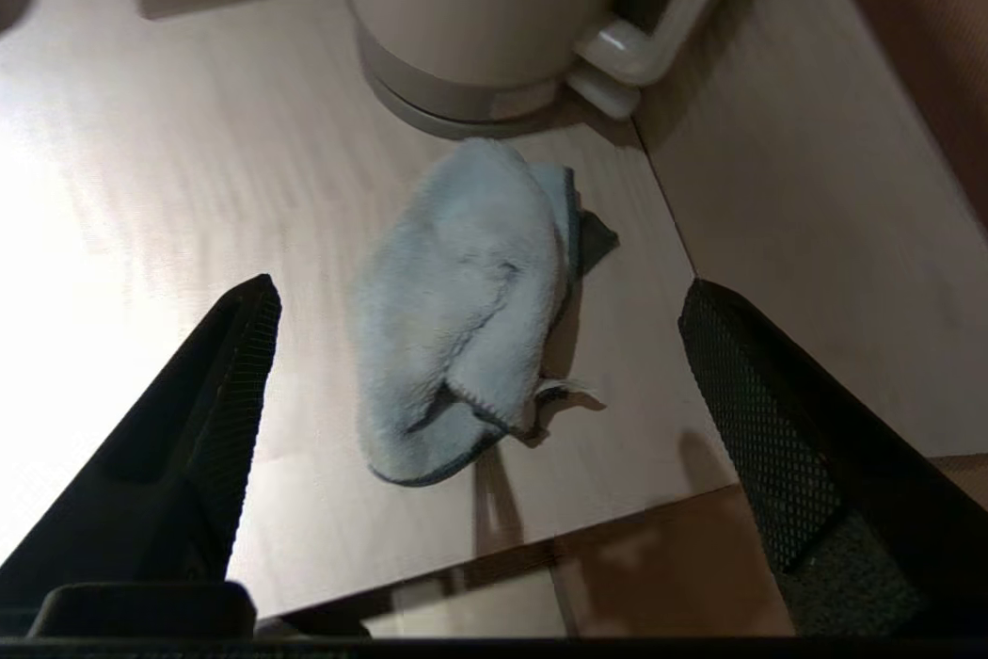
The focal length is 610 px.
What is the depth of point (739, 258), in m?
0.29
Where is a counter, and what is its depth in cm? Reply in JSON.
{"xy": [68, 217], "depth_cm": 33.9}
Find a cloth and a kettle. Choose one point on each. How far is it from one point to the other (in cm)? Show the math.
Cloth: at (462, 312), depth ≈ 26.9 cm
Kettle: at (490, 38), depth ≈ 28.0 cm
Gap in the image plane ≈ 12.8 cm
Depth gap = 28.0 − 26.9 = 1.1 cm
Distance = √(gap in the image plane² + depth gap²) = √(12.8² + 1.1²) = 12.8 cm
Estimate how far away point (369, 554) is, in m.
0.29
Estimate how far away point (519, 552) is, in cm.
29.3
